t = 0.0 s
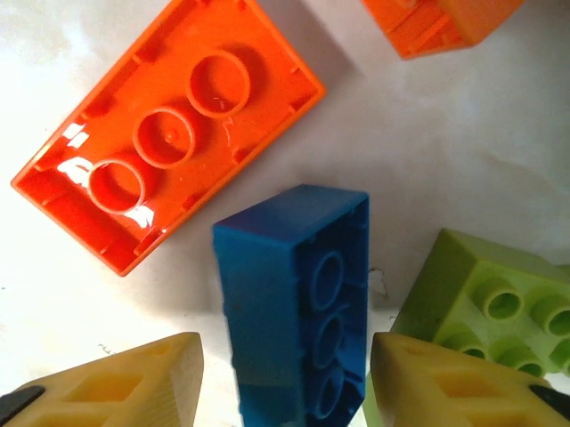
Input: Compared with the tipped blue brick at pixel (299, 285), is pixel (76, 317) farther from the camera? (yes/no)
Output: yes
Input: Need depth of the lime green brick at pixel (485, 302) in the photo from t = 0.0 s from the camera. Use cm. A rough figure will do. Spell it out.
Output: eight centimetres
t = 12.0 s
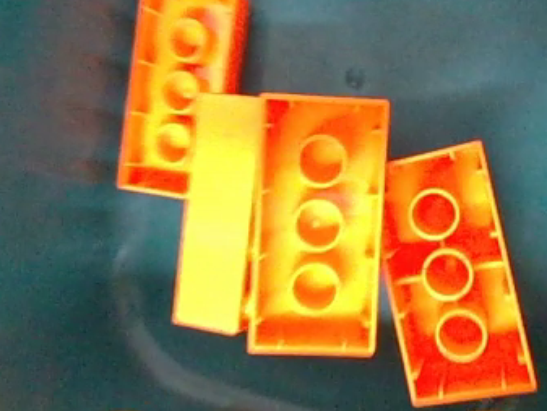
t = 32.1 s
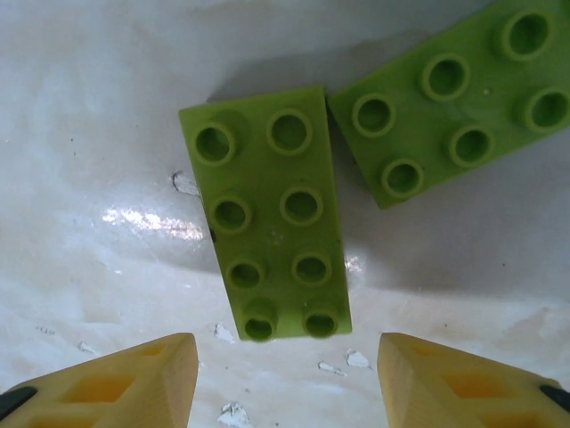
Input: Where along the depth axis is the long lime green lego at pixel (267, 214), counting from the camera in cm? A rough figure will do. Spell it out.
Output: eight centimetres
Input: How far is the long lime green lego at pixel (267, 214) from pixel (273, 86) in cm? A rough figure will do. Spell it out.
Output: three centimetres
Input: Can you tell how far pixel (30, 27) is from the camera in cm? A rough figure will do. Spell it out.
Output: nine centimetres
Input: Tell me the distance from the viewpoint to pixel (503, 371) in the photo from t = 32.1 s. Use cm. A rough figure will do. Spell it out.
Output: seven centimetres
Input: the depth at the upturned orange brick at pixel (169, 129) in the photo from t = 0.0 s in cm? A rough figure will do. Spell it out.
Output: eight centimetres
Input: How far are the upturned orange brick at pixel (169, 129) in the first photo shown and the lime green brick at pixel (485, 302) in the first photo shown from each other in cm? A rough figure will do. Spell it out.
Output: eight centimetres
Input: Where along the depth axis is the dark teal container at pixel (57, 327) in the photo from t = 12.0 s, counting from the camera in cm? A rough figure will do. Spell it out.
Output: nineteen centimetres
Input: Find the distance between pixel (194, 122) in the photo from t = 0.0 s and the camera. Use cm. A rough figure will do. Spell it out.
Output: seven centimetres
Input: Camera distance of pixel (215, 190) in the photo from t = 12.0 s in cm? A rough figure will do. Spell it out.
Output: seventeen centimetres
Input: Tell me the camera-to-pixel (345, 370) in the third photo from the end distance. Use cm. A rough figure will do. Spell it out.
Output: nine centimetres
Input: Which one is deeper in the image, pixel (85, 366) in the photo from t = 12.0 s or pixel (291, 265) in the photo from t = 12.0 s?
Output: pixel (85, 366) in the photo from t = 12.0 s
